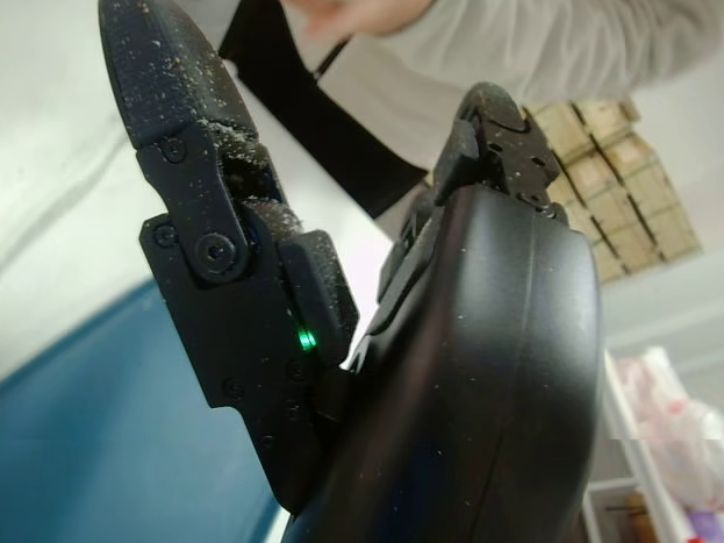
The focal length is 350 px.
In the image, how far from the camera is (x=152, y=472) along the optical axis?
22.6 centimetres

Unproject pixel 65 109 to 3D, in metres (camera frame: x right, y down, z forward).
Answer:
(-0.248, -0.135, 0.278)

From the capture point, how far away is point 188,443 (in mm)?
248

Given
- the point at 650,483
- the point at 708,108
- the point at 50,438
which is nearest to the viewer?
the point at 50,438

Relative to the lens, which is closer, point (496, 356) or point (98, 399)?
point (496, 356)

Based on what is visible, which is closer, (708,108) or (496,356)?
(496,356)

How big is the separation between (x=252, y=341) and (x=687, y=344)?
375.5 cm

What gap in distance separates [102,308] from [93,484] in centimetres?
11.3

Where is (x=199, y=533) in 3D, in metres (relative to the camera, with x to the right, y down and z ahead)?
(-0.108, 0.173, 0.228)

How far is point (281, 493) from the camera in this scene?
0.248 feet

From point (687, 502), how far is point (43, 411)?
159.6 cm

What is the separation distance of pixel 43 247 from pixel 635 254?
10.818 feet

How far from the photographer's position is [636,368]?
1345 mm

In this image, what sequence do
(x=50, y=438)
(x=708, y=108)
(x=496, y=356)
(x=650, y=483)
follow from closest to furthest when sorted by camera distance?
(x=496, y=356) → (x=50, y=438) → (x=650, y=483) → (x=708, y=108)

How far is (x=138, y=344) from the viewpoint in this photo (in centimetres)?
25.3

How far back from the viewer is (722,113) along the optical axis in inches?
87.63

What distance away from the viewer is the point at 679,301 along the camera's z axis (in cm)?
269.8

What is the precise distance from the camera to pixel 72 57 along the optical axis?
0.980 ft

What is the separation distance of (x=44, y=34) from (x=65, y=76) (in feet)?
0.15

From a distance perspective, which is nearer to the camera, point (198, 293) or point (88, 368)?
point (198, 293)

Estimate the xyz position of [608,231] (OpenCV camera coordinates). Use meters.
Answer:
(1.815, -0.292, 2.608)

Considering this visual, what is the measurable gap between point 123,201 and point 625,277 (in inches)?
131.44

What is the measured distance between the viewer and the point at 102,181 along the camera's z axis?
279 mm
